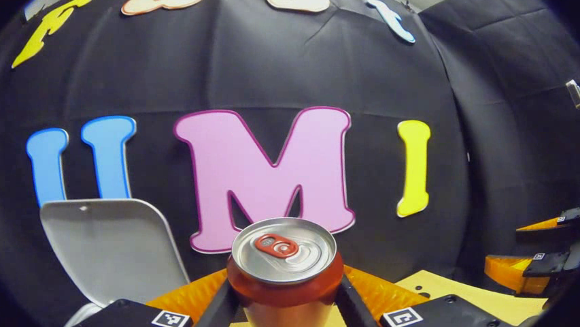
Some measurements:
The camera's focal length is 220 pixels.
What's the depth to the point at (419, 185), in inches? About 21.8 inches
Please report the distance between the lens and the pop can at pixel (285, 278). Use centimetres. About 8.5 centimetres
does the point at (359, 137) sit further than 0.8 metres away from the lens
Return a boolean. False
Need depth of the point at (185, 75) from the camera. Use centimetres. About 35.9 centimetres
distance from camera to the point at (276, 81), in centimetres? About 41.7 centimetres
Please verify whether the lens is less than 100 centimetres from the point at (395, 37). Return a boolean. True
